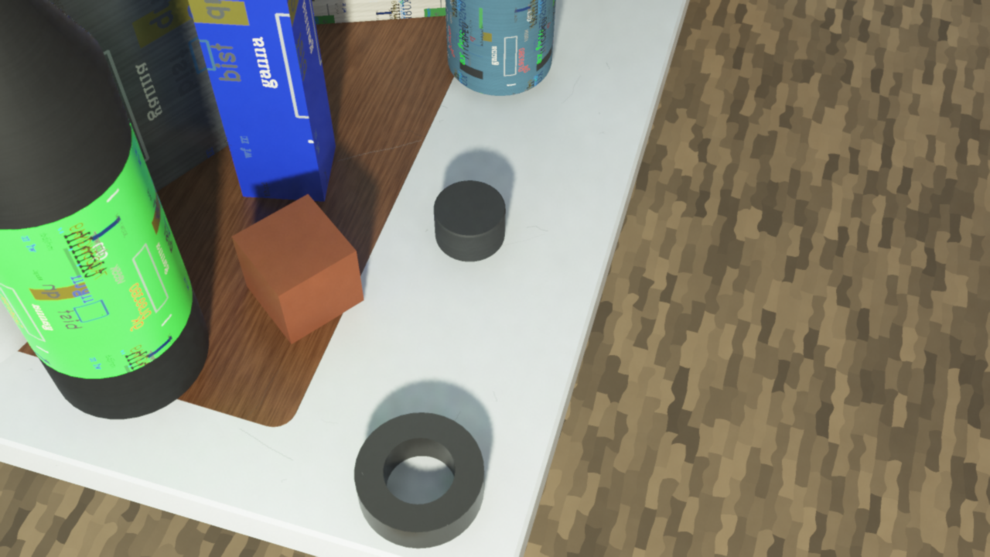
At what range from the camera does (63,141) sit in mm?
400

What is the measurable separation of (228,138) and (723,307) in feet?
3.24

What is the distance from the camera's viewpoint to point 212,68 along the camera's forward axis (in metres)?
0.54

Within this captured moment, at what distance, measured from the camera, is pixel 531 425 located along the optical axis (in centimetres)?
54.6

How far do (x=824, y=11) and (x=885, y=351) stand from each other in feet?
1.99

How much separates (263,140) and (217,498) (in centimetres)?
17.9

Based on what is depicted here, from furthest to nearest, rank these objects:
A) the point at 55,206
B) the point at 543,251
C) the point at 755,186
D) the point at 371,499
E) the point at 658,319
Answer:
the point at 755,186 → the point at 658,319 → the point at 543,251 → the point at 371,499 → the point at 55,206

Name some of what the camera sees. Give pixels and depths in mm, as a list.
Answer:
- cylinder (469, 220): 585 mm
- block (299, 268): 543 mm

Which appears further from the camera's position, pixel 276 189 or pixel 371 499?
pixel 276 189

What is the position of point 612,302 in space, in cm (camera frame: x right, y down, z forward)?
(14.9, 3.1, 147.1)

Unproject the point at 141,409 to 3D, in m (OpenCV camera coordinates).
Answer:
(-0.166, 0.062, 0.542)

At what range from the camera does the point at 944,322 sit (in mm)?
1457

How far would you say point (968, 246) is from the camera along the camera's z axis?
1524mm

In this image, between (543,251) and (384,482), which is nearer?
(384,482)

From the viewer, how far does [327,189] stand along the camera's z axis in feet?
2.05

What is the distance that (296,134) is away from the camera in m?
0.57

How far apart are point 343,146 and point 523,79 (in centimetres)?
10.7

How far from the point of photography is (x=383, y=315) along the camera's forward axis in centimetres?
58.0
